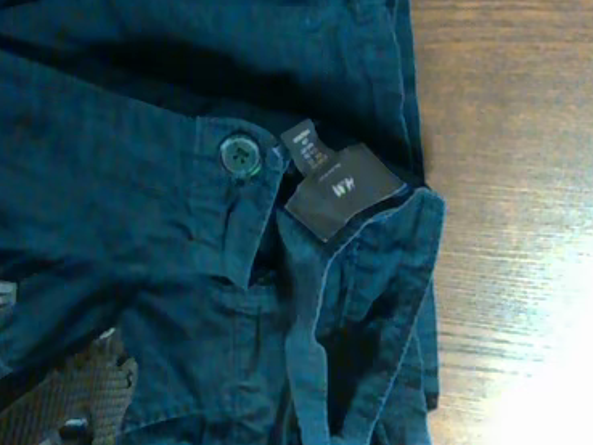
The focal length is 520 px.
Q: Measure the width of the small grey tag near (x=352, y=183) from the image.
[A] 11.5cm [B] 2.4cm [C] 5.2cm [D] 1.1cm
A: [B]
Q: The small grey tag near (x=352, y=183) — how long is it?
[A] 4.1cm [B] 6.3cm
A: [A]
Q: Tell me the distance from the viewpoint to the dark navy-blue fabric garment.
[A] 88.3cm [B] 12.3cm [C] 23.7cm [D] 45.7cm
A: [C]
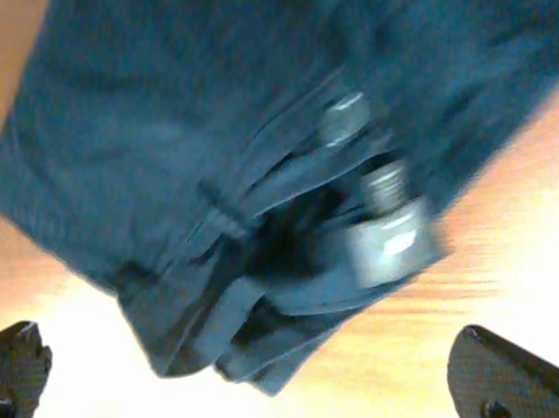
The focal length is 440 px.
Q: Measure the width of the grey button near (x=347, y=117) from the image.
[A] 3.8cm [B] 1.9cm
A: [B]
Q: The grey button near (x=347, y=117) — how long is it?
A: 3.0cm
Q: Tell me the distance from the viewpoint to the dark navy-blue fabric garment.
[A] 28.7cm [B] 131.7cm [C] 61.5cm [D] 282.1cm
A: [A]
